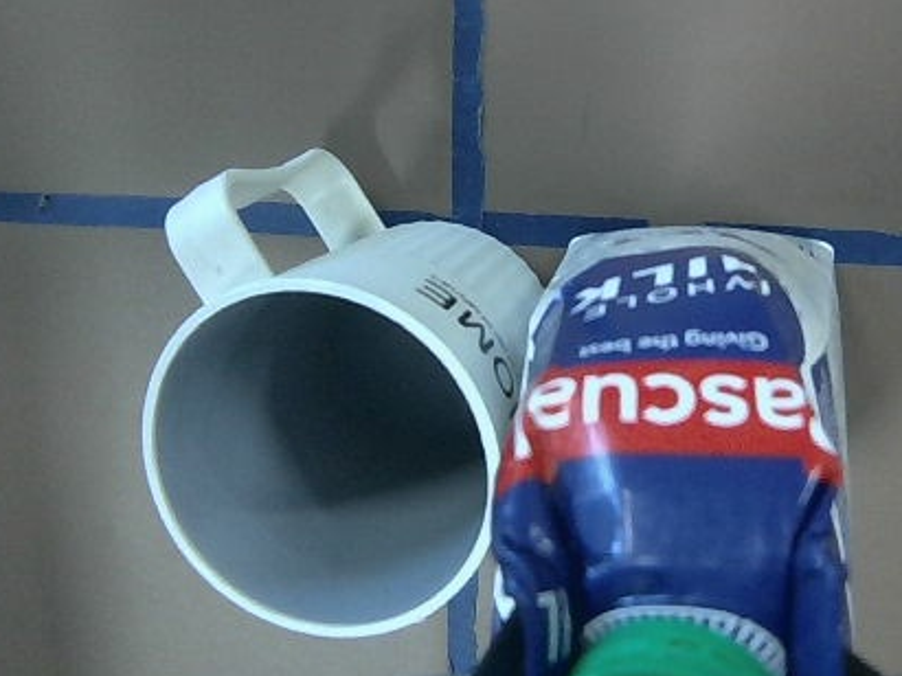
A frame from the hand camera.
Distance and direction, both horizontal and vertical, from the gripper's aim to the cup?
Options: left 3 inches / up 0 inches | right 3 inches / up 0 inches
left 3 inches / up 0 inches

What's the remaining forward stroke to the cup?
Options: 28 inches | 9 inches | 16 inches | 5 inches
5 inches

